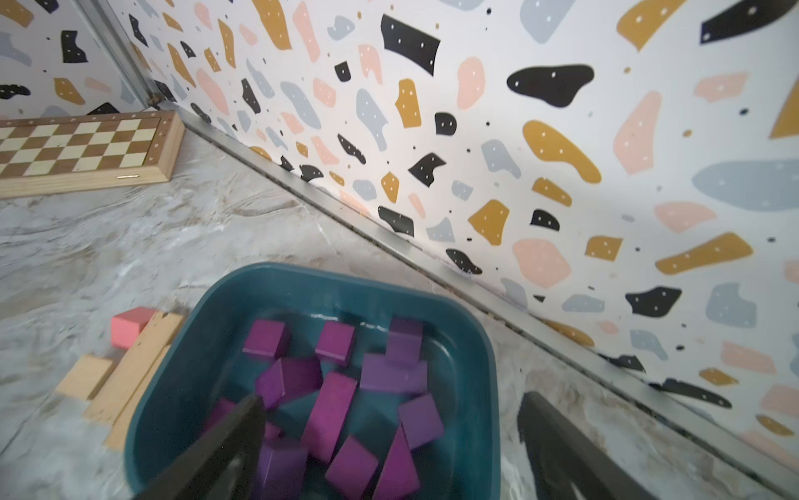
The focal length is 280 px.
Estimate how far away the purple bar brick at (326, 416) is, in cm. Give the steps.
Physical span: about 2.8 cm
Edges: (312, 411), (344, 422)
Apparent span = sqrt((344 - 312)^2 + (422 - 411)^2) = 34 px
Distance = focal length * physical span / apparent span = 280 * 2.8 / 34 = 23.1 cm
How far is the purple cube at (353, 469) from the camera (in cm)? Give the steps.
Physical span: about 2.9 cm
Edges: (335, 458), (370, 480)
Apparent span = sqrt((370 - 335)^2 + (480 - 458)^2) = 41 px
Distance = focal length * physical span / apparent span = 280 * 2.9 / 41 = 19.8 cm
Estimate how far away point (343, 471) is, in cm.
20.3
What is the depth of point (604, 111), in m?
0.18
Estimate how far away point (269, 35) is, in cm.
29.4
